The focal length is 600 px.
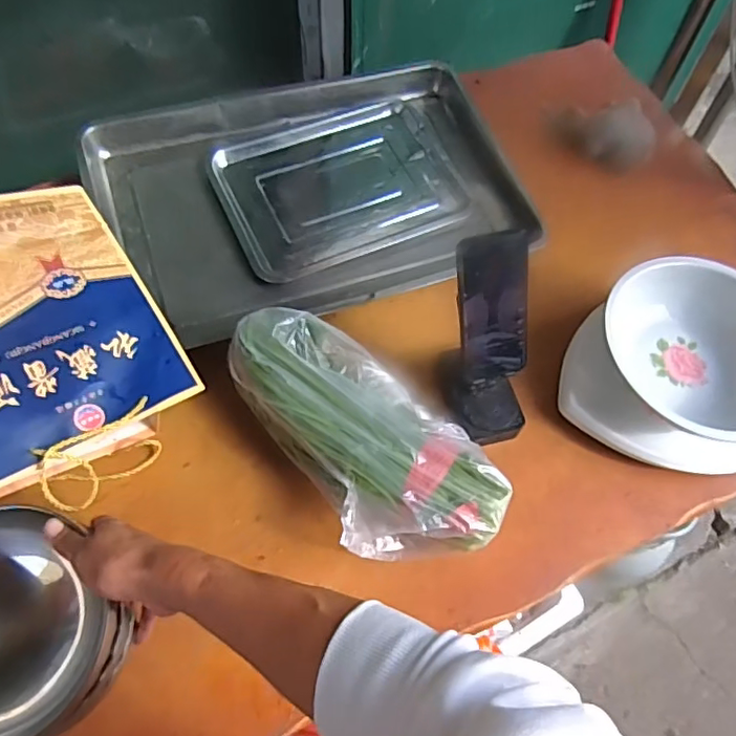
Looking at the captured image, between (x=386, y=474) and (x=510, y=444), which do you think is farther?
(x=510, y=444)

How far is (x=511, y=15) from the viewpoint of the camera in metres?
1.23

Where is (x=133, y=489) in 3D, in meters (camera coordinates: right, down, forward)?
(-0.265, 0.137, 0.674)

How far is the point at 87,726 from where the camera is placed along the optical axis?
0.57m

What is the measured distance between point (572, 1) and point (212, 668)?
4.796 feet

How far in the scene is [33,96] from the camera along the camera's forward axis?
1.42m

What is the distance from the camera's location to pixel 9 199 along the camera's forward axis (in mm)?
675

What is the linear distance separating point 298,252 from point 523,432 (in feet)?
1.30

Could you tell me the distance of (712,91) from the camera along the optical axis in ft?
4.65

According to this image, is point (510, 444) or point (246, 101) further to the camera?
point (246, 101)

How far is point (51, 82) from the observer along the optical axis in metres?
1.45

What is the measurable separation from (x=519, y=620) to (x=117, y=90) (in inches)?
63.79

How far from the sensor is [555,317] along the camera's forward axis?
810 millimetres

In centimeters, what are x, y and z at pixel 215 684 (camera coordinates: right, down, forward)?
(-15.1, 31.3, 59.0)

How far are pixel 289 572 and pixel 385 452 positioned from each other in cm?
17.6

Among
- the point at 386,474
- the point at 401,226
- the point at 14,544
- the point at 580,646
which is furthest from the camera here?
the point at 580,646

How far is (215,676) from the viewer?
0.59 metres

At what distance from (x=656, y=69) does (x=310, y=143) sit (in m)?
1.07

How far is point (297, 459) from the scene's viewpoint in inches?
26.27

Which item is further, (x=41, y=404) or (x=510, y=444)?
(x=510, y=444)

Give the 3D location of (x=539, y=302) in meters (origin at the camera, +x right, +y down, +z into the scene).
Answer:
(0.236, -0.090, 0.818)

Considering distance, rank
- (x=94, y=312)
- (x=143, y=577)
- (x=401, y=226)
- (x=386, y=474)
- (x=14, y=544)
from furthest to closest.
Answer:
(x=401, y=226)
(x=94, y=312)
(x=386, y=474)
(x=14, y=544)
(x=143, y=577)

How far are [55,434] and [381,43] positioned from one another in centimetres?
90.4
